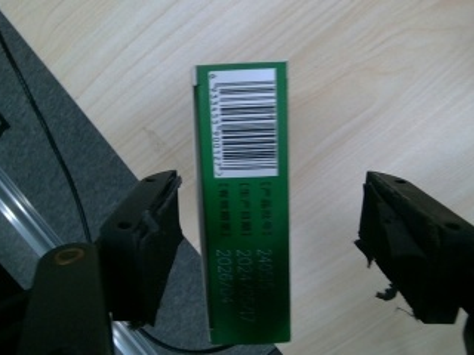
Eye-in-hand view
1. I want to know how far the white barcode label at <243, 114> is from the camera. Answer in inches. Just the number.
3.7
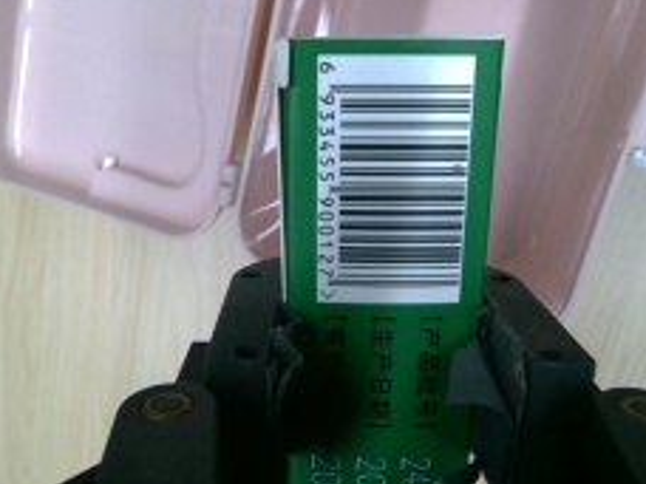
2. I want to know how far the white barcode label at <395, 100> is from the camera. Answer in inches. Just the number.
3.3
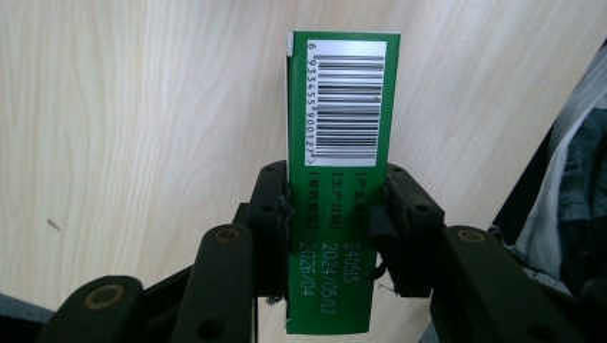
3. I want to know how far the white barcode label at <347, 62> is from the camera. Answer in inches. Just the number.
3.2
